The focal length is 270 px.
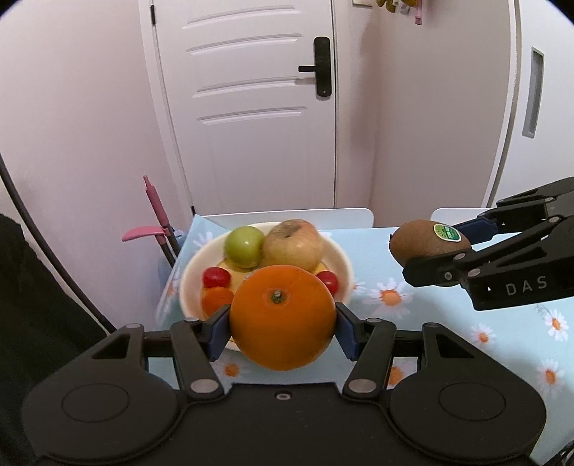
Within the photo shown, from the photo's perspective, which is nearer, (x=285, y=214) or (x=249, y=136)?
(x=285, y=214)

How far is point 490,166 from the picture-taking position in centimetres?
40.4

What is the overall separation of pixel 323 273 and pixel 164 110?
1.152 metres

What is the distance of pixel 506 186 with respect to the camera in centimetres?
41.8

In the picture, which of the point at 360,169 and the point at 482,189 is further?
the point at 360,169

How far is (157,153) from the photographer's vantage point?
42.72 inches

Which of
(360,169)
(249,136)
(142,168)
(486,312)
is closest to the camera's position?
(486,312)

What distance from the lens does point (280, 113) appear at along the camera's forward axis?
107.8cm

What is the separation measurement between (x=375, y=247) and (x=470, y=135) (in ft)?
1.256

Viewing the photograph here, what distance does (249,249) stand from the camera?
0.323m

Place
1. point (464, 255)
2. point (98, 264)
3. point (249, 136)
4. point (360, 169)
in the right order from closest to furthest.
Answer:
point (464, 255), point (98, 264), point (249, 136), point (360, 169)

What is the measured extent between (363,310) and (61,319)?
20.60 inches

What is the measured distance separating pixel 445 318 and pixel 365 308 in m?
0.103

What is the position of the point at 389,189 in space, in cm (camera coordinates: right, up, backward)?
(44.4, 25.0, -105.2)

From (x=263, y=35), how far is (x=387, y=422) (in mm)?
1220

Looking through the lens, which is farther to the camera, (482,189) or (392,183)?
(392,183)

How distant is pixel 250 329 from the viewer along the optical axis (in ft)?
0.393

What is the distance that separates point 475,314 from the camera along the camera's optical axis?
26.8cm

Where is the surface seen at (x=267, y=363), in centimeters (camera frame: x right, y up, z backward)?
(-0.8, -5.6, -12.2)

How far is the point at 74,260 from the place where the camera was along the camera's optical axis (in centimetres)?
58.9

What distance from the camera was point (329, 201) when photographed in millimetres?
1373

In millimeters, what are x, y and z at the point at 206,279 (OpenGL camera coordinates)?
(-94, -38, -311)

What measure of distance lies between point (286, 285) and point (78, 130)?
838 millimetres
